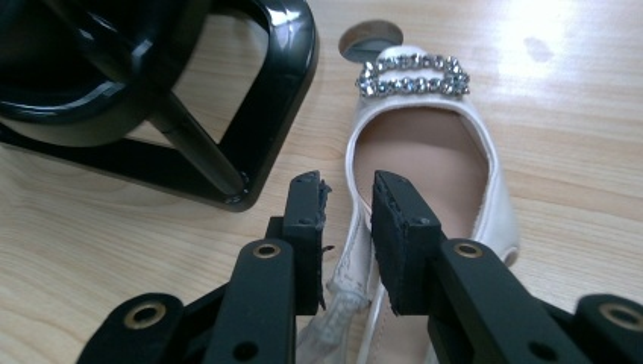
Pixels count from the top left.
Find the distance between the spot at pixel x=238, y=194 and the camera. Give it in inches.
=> 7.8 in.
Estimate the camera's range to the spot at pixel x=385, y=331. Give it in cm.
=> 15.7 cm.
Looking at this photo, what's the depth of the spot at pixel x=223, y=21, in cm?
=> 31.1 cm.
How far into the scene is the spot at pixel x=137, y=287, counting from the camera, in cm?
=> 19.7 cm.
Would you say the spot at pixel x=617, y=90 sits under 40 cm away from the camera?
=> Yes.
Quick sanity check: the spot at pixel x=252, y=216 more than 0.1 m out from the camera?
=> Yes.
